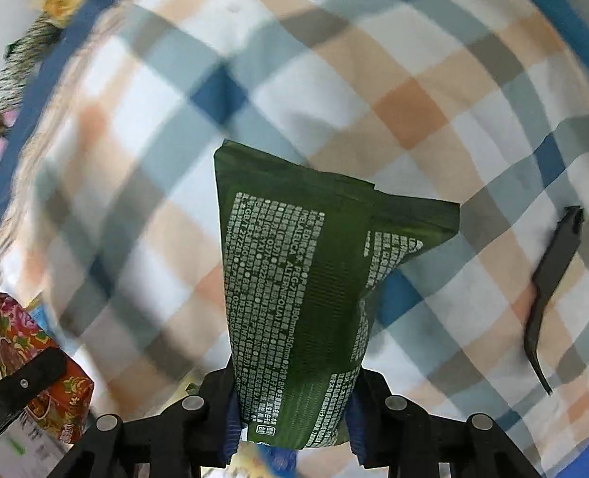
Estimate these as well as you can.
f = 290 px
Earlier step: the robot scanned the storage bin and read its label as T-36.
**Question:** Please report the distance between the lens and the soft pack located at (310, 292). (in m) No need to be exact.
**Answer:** 0.08

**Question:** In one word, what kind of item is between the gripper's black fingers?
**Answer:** Packet

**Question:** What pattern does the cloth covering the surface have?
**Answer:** Plaid checks

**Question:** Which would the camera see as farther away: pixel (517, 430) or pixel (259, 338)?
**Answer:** pixel (517, 430)

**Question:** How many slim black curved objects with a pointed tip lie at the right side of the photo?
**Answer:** One

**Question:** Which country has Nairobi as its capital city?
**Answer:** Kenya

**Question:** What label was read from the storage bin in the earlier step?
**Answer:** T-36

